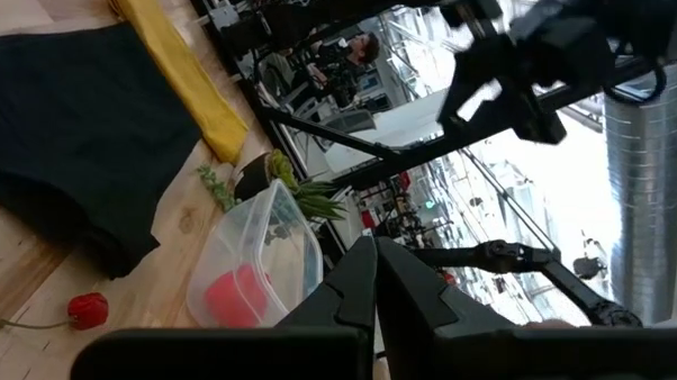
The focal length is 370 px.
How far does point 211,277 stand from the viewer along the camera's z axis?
0.32m

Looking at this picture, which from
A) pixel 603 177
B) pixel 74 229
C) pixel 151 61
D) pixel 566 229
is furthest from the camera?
pixel 566 229

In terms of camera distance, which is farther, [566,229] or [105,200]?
[566,229]

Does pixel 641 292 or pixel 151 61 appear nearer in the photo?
pixel 151 61

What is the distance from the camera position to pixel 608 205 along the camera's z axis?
2.77m

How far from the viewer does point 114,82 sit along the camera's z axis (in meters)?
0.33

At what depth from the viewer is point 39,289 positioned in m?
0.21

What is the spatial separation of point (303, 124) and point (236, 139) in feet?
0.88

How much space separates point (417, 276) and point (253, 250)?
24.4cm

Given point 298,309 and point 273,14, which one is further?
point 273,14

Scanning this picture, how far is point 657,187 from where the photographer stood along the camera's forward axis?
2.42 metres

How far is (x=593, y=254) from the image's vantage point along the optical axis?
135.93 inches

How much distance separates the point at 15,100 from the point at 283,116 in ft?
1.83

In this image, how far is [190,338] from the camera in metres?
0.04

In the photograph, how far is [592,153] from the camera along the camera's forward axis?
305.8 cm

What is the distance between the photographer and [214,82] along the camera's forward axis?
59.7cm

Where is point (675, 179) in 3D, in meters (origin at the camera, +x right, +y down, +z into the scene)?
(2.258, -0.072, 2.362)

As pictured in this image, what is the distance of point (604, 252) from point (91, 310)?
4044mm

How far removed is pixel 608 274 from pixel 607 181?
99.9 cm

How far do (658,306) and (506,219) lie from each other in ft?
4.79

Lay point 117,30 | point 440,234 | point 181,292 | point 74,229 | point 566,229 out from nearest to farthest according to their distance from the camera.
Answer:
1. point 74,229
2. point 181,292
3. point 117,30
4. point 566,229
5. point 440,234

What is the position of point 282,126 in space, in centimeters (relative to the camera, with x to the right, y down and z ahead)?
(-12.6, -14.5, 83.4)

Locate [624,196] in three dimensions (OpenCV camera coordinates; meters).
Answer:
(2.097, 0.045, 2.592)
